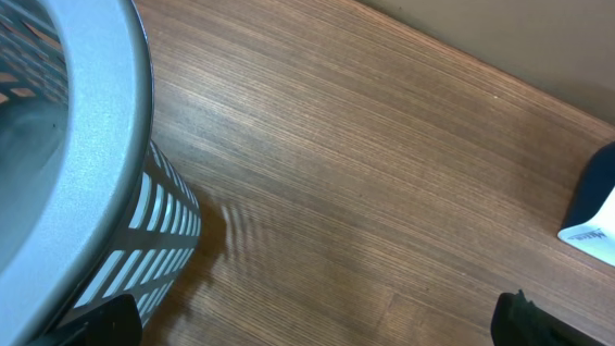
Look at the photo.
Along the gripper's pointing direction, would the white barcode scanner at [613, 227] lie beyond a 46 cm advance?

no

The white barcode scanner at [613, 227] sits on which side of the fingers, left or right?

right

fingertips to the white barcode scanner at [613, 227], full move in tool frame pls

right by 27.3 cm, down by 10.1 cm and forward by 20.3 cm

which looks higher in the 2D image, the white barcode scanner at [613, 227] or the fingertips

the white barcode scanner at [613, 227]

